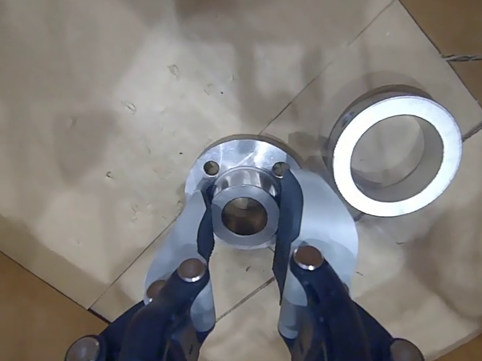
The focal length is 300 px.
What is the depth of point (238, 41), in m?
0.12
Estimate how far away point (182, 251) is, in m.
0.10
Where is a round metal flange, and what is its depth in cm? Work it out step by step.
Pixel: (425, 184)
Opposite edges: (329, 138), (457, 169)
Apparent size = √((457 - 329)² + (169 - 138)²) = 132 px
Physical size ≈ 5.5 cm
Depth = focal length × physical size / apparent size = 300 × 5.5 / 132 = 12.5 cm
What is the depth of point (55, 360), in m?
0.15
